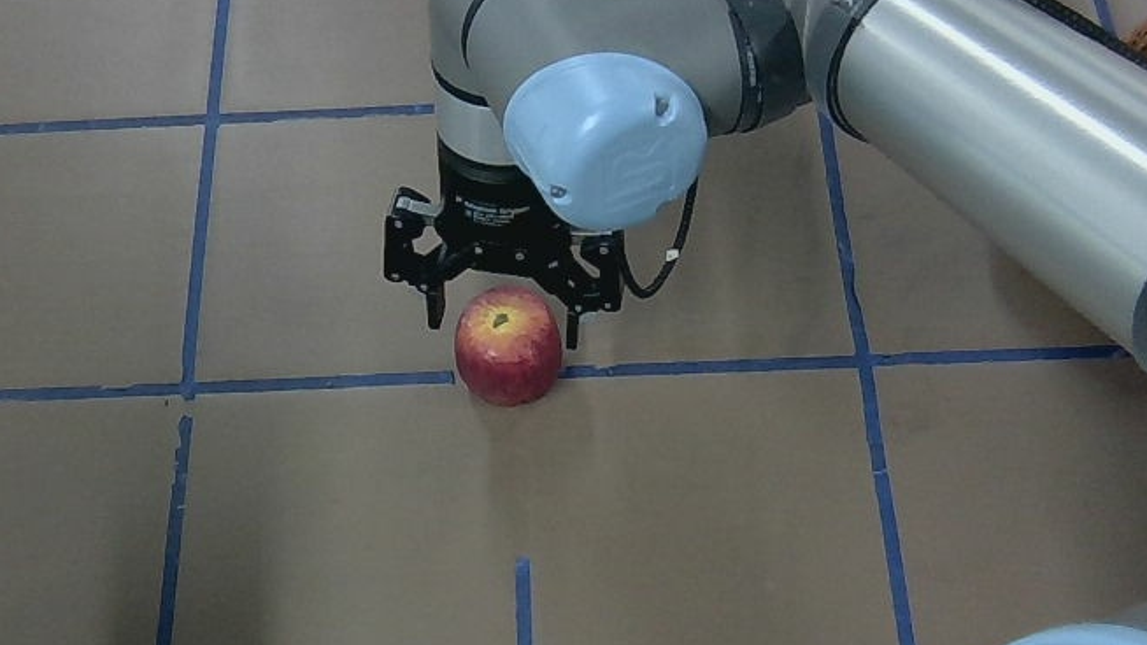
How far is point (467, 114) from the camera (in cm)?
63.3
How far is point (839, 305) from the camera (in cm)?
89.6
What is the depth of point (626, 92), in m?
0.489
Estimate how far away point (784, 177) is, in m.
0.941
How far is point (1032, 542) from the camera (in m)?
0.813
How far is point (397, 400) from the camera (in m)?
0.879
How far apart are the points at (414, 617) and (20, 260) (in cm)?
42.5
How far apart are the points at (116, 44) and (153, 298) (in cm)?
25.5
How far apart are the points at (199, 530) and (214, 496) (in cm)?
2.6
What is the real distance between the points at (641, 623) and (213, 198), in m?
0.466
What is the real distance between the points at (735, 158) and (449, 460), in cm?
32.8
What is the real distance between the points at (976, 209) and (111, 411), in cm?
64.8
